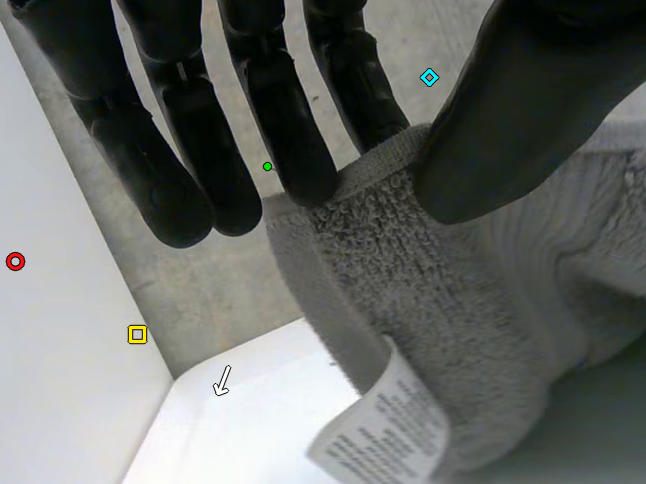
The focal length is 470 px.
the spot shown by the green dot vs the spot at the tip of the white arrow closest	The spot at the tip of the white arrow.
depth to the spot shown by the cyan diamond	674 mm.
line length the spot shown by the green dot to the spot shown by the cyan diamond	263 mm.
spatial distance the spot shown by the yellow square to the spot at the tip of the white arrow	158 mm.
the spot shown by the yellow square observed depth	616 mm.
